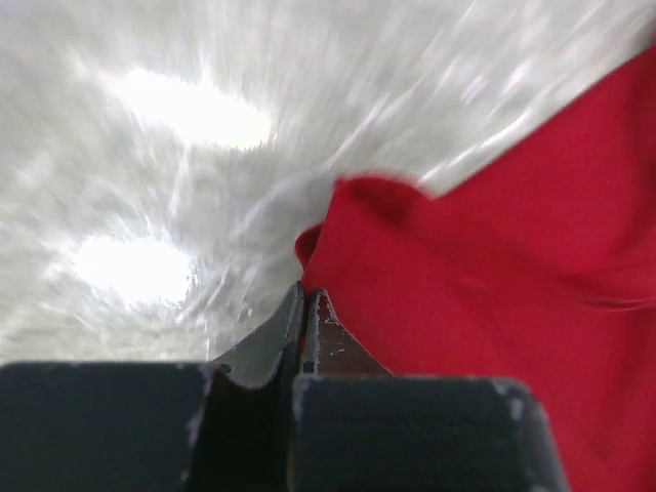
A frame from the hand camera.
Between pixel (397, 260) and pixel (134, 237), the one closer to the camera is pixel (134, 237).
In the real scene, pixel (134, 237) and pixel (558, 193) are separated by 252 millimeters, point to point.
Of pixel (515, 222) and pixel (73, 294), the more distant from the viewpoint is pixel (515, 222).
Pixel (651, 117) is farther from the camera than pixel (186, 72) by 54 millimeters.
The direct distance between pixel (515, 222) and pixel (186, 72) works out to 207 millimeters.
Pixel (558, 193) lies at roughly 252 millimeters from the camera.
